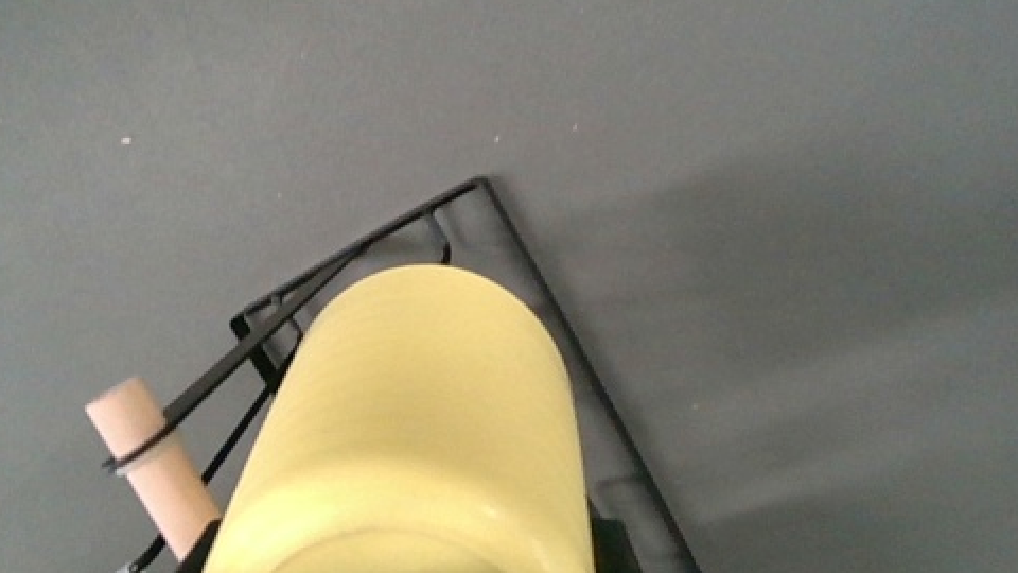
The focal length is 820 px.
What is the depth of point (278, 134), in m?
0.344
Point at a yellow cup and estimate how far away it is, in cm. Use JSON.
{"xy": [395, 542], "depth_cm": 11.6}
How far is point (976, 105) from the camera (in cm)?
29.6
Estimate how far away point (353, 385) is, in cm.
14.9
